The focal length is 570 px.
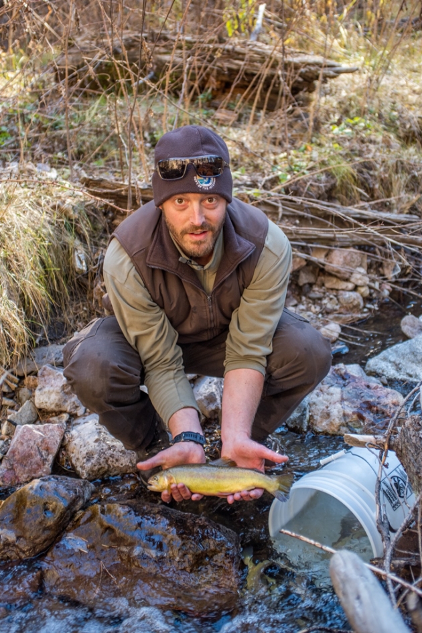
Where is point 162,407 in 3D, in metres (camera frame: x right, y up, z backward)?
(-0.25, -0.47, -2.93)

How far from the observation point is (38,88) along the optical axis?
6395mm

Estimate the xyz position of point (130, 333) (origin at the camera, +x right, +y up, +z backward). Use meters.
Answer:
(-0.43, -0.09, -2.98)

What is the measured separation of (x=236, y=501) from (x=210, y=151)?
1958 millimetres

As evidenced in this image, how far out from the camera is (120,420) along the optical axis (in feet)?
9.91

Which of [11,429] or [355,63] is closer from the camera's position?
[11,429]

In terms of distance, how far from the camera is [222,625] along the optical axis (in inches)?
96.7

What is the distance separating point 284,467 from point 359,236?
276 cm

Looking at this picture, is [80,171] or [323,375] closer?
[323,375]

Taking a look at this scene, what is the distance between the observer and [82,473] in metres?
3.49

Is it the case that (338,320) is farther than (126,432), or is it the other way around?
(338,320)

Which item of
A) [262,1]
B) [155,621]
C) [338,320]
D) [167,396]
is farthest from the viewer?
[262,1]

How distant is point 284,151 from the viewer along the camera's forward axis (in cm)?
628

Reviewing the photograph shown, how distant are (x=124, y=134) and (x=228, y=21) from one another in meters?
1.54

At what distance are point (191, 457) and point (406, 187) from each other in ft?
15.0

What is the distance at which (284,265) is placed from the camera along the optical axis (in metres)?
3.04

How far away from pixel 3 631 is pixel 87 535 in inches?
21.5

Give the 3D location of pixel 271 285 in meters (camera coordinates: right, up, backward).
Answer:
(0.32, 0.16, -2.99)

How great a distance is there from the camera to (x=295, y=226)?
17.4 ft

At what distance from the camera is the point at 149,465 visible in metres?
2.66

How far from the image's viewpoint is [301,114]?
6.68 m

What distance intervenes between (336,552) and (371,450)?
3.44ft

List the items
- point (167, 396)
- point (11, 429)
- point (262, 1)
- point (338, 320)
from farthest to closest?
point (262, 1)
point (338, 320)
point (11, 429)
point (167, 396)
